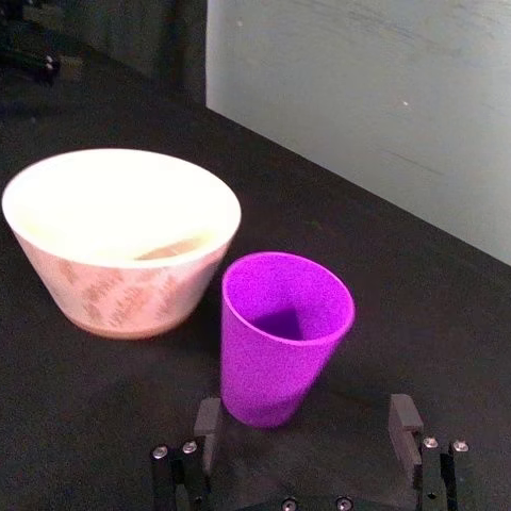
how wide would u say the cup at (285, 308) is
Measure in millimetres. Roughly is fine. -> 58 mm
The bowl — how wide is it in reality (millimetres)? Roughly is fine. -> 128 mm
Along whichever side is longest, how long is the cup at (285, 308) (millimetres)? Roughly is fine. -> 93 mm
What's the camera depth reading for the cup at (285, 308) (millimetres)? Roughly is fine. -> 242 mm
